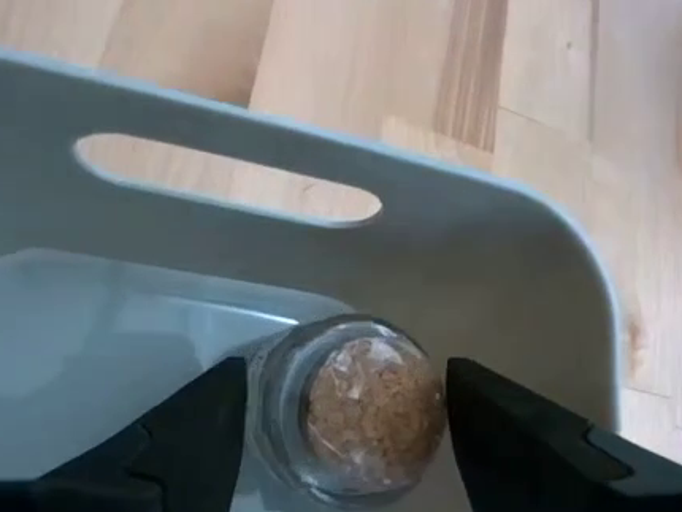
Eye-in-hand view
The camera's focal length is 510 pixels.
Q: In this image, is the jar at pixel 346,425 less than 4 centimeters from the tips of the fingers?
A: Yes.
